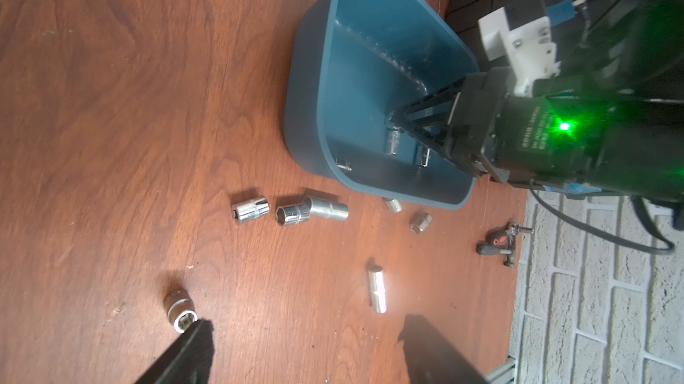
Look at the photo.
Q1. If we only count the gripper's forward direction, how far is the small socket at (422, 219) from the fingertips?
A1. Close to 0.225 m.

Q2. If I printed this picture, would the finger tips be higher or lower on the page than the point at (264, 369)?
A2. The finger tips are higher in the picture.

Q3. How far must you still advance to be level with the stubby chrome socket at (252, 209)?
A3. About 0.104 m, forward only.

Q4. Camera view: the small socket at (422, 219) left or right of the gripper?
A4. Confirmed: right.

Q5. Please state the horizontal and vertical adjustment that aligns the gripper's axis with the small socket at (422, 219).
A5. Shift 0.148 m right and 0.123 m down.

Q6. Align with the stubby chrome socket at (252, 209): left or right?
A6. Should be left.

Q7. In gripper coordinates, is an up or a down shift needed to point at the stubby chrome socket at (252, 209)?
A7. The gripper should go down.

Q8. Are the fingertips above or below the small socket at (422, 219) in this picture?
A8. The fingertips appear below the small socket at (422, 219) in the picture.

